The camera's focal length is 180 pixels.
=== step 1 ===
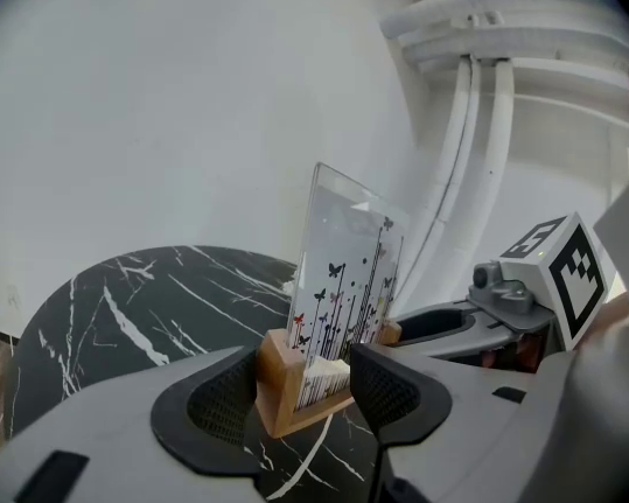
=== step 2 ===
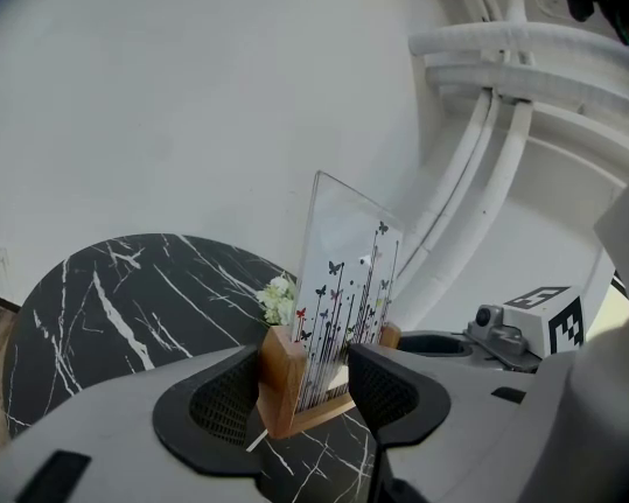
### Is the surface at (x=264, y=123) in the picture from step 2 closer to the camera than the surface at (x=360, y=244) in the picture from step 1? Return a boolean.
false

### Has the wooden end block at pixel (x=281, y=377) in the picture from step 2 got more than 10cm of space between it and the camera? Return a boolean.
false

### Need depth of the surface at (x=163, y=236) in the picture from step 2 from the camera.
43.2cm

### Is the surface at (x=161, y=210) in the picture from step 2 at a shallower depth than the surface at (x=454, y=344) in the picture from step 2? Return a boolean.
false

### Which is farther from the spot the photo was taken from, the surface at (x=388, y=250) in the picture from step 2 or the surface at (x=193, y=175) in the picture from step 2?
the surface at (x=193, y=175) in the picture from step 2

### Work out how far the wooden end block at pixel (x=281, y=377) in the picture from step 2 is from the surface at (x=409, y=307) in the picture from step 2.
70.8cm

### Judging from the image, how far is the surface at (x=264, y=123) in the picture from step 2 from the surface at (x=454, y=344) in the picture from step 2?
68.6cm

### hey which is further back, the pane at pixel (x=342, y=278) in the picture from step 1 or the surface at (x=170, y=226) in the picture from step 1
the surface at (x=170, y=226) in the picture from step 1

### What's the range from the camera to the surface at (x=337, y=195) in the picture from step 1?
7.7cm

